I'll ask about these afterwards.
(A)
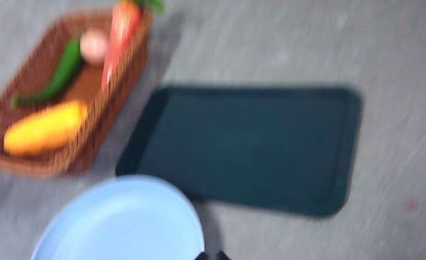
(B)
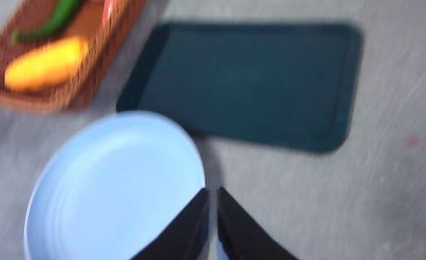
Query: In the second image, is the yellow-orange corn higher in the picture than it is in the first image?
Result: yes
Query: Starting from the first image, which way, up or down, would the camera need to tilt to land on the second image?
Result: down
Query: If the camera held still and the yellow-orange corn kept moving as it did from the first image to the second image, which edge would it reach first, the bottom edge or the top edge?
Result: the top edge
